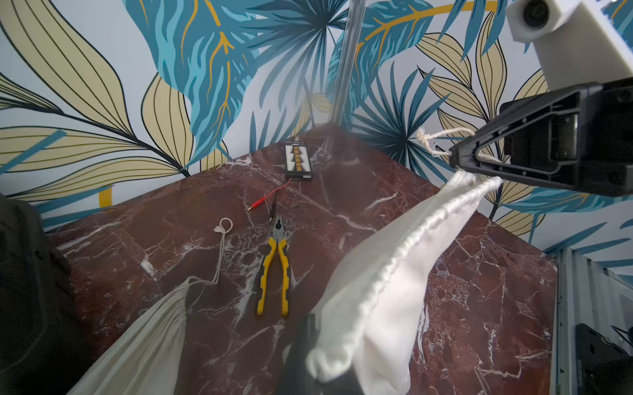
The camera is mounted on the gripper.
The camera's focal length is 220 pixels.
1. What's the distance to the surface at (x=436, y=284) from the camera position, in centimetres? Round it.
About 42cm from the camera.
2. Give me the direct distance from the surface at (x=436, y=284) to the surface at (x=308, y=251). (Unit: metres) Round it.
I'd say 0.25m.
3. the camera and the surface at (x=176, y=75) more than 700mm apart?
no
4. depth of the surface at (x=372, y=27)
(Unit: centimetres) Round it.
The surface at (x=372, y=27) sits about 64cm away.
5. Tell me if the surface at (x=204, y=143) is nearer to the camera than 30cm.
no
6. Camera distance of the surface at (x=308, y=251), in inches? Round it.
Approximately 17in.
